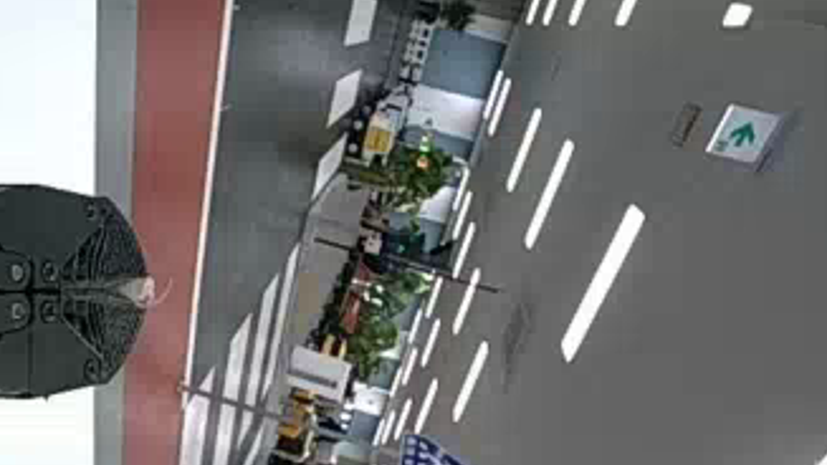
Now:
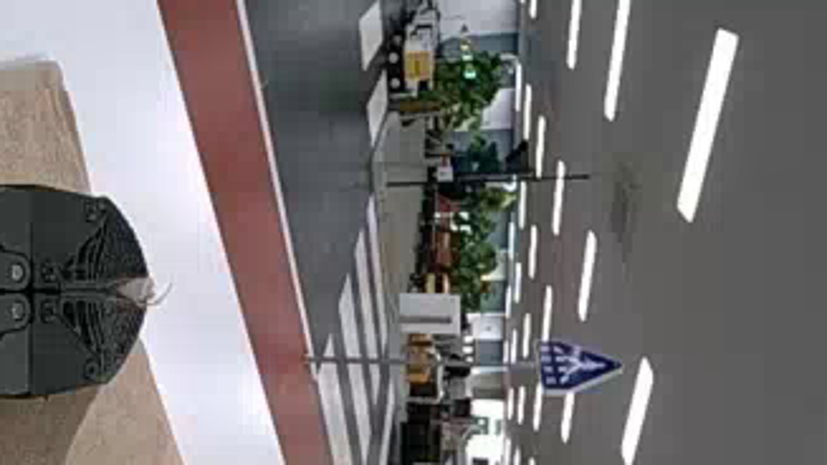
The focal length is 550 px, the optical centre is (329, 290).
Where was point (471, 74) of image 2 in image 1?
[423, 164]
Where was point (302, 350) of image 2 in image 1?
[179, 376]
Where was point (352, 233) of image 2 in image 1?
[268, 274]
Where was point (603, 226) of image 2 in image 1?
[496, 340]
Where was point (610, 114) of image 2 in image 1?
[529, 244]
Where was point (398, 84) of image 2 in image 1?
[355, 150]
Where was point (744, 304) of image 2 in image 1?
[592, 450]
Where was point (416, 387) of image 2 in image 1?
[283, 441]
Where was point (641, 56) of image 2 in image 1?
[567, 203]
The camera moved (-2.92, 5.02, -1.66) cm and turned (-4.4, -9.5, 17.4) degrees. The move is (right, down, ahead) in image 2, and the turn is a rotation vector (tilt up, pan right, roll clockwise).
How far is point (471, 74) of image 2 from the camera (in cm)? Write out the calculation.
Match in image 1: (423, 164)
Lens distortion: small
With the camera's turn undone = (423, 164) rotated by (4.4, 9.5, -17.4) degrees = (470, 75)
Disparity in x = 470 - 471 = -1 px, too small to triangulate
Depth by eye: about 875.0 cm
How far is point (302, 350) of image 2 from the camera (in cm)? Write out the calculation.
Match in image 1: (179, 376)
Lens distortion: small
With the camera's turn undone = (179, 376) rotated by (4.4, 9.5, -17.4) degrees = (298, 358)
Disparity in y = 358 - 350 = 8 px, too small to triangulate
Depth by eye: about 395.5 cm
